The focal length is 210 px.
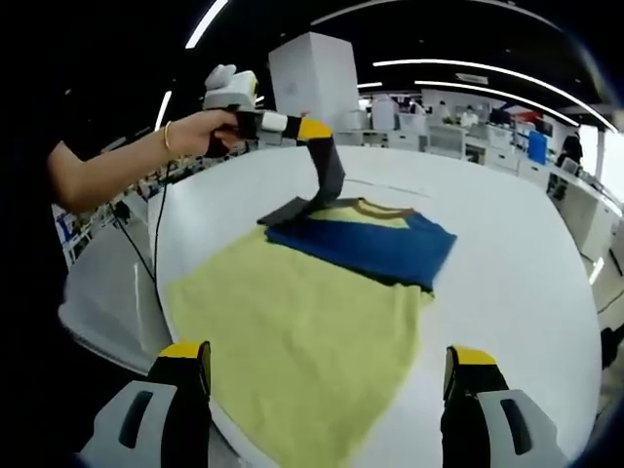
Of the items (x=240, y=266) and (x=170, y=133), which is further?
(x=240, y=266)

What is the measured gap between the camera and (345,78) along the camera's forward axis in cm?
245.5

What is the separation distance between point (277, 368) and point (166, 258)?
1.316 ft

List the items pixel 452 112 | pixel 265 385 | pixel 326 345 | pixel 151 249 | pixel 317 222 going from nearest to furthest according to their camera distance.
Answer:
pixel 265 385, pixel 326 345, pixel 317 222, pixel 151 249, pixel 452 112

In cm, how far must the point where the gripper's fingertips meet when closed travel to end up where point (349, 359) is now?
7.0

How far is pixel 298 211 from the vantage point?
0.441m

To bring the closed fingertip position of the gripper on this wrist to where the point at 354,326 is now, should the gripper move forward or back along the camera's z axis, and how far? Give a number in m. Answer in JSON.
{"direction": "forward", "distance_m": 0.081}

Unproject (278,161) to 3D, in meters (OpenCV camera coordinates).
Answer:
(-0.251, -0.498, 1.047)

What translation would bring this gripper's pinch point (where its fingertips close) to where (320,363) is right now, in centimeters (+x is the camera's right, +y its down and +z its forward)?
(-1.5, 5.2, 5.1)

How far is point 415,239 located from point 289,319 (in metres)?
0.225

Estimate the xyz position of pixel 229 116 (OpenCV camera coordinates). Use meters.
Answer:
(-0.119, -0.171, 0.201)

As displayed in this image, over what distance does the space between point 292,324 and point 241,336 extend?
63 mm

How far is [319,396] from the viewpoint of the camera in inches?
5.92

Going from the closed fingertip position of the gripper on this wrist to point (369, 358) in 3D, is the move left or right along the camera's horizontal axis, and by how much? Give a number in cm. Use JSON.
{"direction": "right", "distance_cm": 3.2}

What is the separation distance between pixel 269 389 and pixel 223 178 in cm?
106.9

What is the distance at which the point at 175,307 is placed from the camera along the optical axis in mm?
259

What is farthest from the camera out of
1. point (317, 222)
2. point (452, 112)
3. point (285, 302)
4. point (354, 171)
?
point (452, 112)

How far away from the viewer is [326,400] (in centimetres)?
14.6

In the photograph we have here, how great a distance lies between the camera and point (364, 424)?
0.123 meters

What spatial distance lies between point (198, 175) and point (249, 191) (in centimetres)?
117.1

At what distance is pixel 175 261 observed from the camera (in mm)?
368

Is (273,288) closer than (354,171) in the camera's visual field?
Yes

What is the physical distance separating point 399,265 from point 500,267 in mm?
175

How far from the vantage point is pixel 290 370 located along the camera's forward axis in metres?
0.175

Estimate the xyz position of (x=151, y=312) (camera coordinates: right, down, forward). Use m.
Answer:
(-0.292, 0.104, 0.249)

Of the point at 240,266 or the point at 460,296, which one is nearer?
the point at 460,296

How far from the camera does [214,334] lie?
21.6 cm
